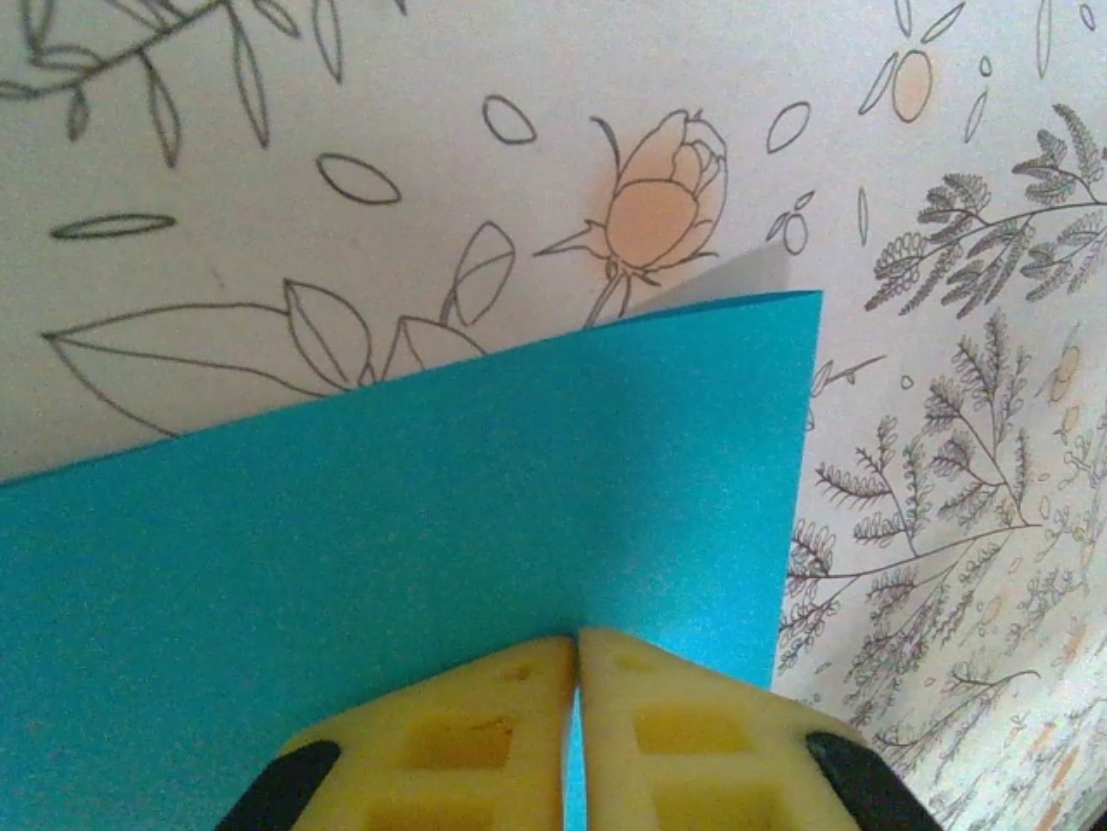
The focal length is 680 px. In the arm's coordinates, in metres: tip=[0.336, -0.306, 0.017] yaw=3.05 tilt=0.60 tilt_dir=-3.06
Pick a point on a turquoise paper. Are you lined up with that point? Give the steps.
Turquoise paper: at (213, 589)
Where the gripper would land, going straight down: (572, 663)
Error right in the picture: about -0.041 m
Error up in the picture: about 0.029 m
Picture right, in the arm's axes = (cos(yaw), sin(yaw)) = (cos(3.05), sin(3.05)) = (-0.996, 0.091)
Picture up, in the arm's axes = (-sin(yaw), cos(yaw)) = (-0.091, -0.996)
Move = error right * picture right + error up * picture up = -0.041 * (-0.996, 0.091) + 0.029 * (-0.091, -0.996) = (0.038, -0.033) m
Target = tip + move = (0.336, -0.306) + (0.038, -0.033) = (0.374, -0.339) m
Distance to move = sqrt(0.038^2 + (-0.033)^2) = 0.050 m
Lined up (within 0.02 m)? 0.050 >= 0.02, so no
